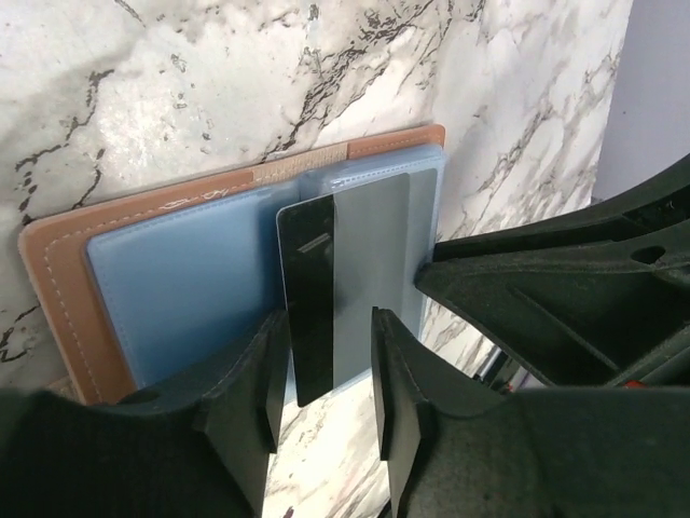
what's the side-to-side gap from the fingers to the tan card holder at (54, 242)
For the tan card holder at (54, 242): 58mm to the left.
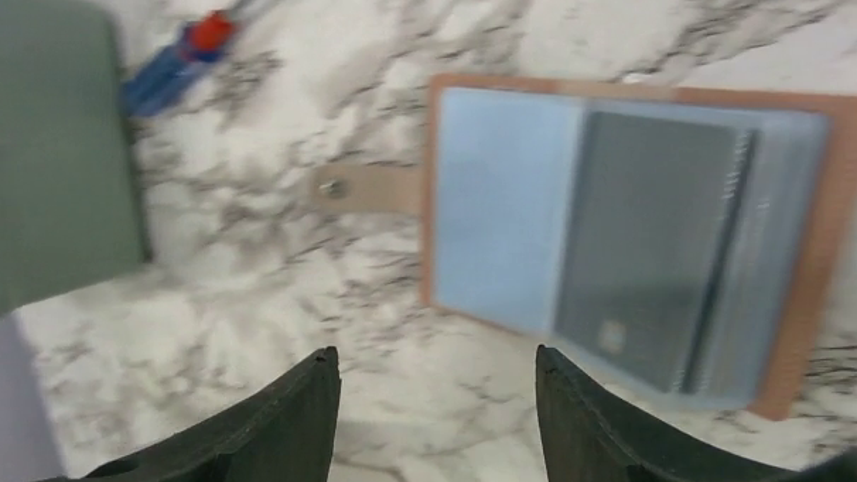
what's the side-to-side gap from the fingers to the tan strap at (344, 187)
For the tan strap at (344, 187): 51mm to the left.
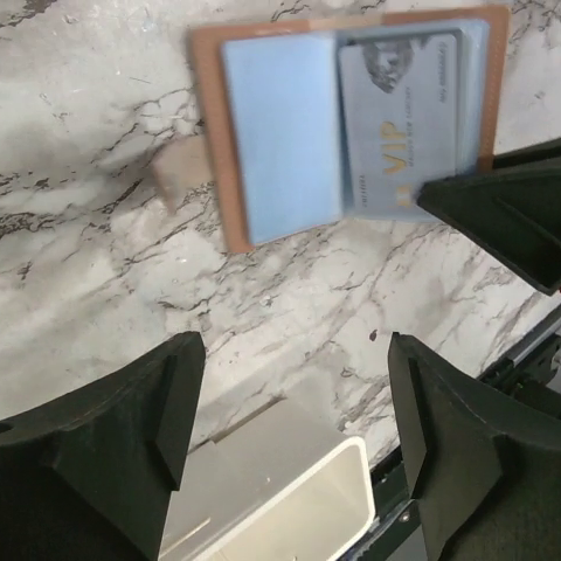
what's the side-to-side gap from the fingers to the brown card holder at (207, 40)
For the brown card holder at (207, 40): 39mm to the left.
